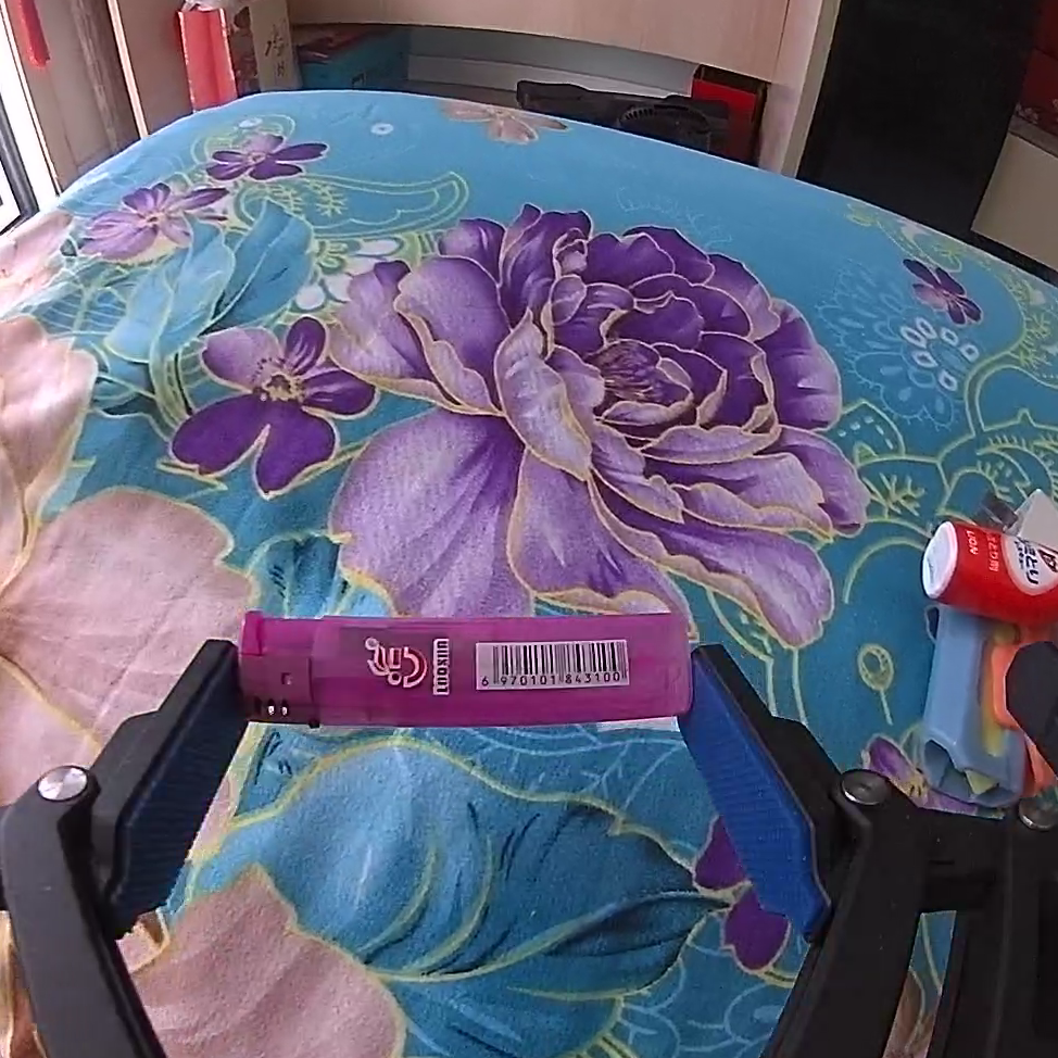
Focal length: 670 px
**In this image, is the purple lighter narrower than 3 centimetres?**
Yes

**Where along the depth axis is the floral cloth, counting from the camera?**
Roughly 22.5 centimetres

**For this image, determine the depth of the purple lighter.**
Roughly 10.8 centimetres

